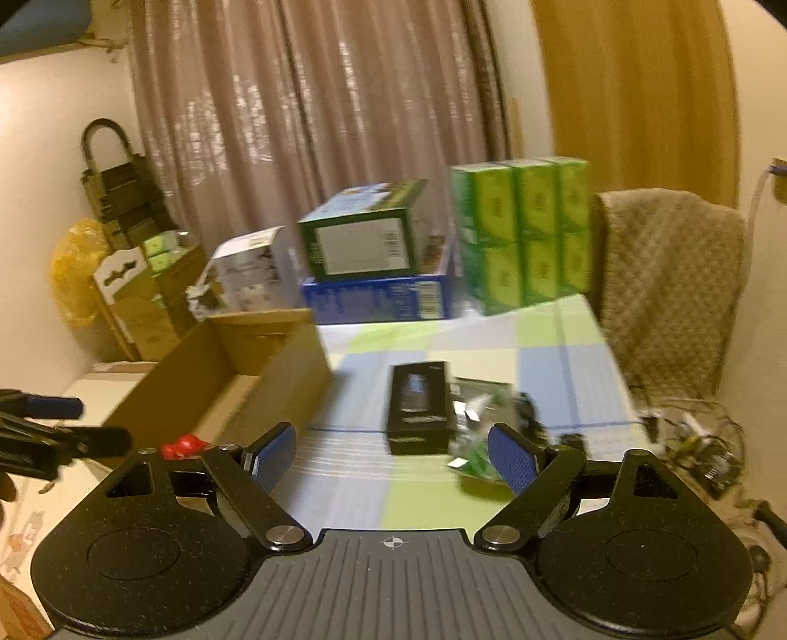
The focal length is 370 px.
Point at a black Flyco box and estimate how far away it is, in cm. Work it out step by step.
Location: (419, 400)
Edge pixels: (388, 408), (452, 408)
Apparent size = 452 - 388 = 64 px
True size ≈ 7.8 cm
Depth = focal length × true size / apparent size = 370 × 7.8 / 64 = 45.1 cm
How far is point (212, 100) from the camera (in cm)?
137.2
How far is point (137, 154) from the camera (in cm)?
156.5
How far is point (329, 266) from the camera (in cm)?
65.8
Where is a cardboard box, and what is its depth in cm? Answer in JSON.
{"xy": [241, 374], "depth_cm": 63.2}
